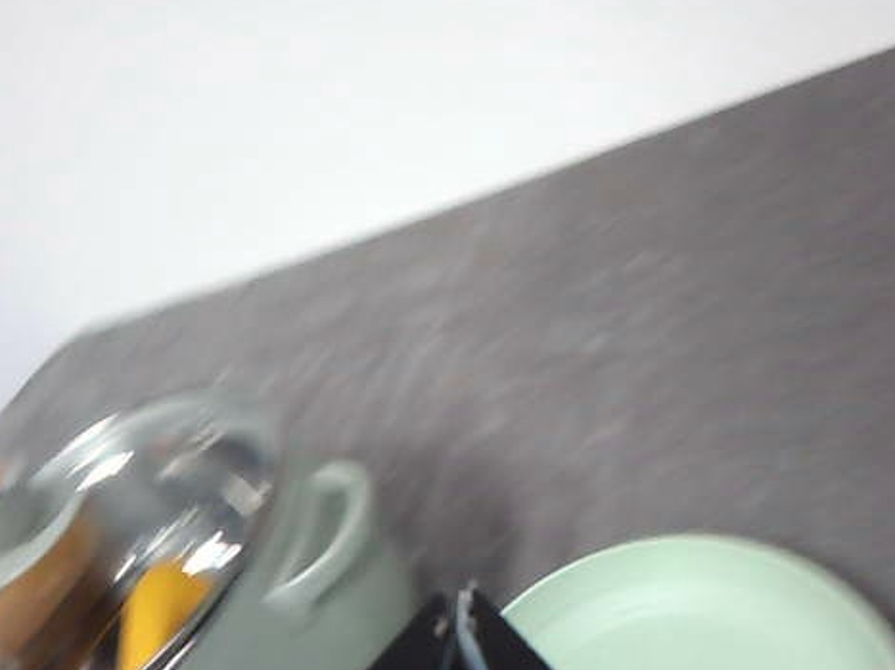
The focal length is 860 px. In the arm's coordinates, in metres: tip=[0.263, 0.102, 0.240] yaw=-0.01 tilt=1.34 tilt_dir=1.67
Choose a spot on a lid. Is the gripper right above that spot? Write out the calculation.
Lid: pixel (87, 565)
Going straight down, the gripper lands: below the image
Gap right in the image ≈ -0.289 m
Gap up in the image ≈ 0.261 m
Image right, in the arm's axes = (cos(yaw), sin(yaw)) = (cos(-0.01), sin(-0.01)) = (1.000, -0.010)
Image up, in the arm's axes = (-sin(yaw), cos(yaw)) = (0.010, 1.000)
Move = gap right × image right + gap up × image up = -0.289 × (1.000, -0.010) + 0.261 × (0.010, 1.000) = (-0.286, 0.264) m
New position = tip + move = (0.263, 0.102) + (-0.286, 0.264) = (-0.023, 0.366) m
Distance to move = √((-0.286)² + 0.264²) = 0.389 m
Lined up (within 0.02 m)? 0.389 ≥ 0.02, so no
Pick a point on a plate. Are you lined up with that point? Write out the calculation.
Plate: pixel (731, 655)
Going straight down, the gripper lands: below the image
Gap right in the image ≈ 0.026 m
Gap up in the image ≈ 0.148 m
Image right, in the arm's axes = (cos(yaw), sin(yaw)) = (cos(-0.01), sin(-0.01)) = (1.000, -0.010)
Image up, in the arm's axes = (-sin(yaw), cos(yaw)) = (0.010, 1.000)
Move = gap right × image right + gap up × image up = 0.026 × (1.000, -0.010) + 0.148 × (0.010, 1.000) = (0.027, 0.148) m
New position = tip + move = (0.263, 0.102) + (0.027, 0.148) = (0.290, 0.250) m
Distance to move = √(0.027² + 0.148²) = 0.150 m
Lined up (within 0.02 m)? 0.150 ≥ 0.02, so no
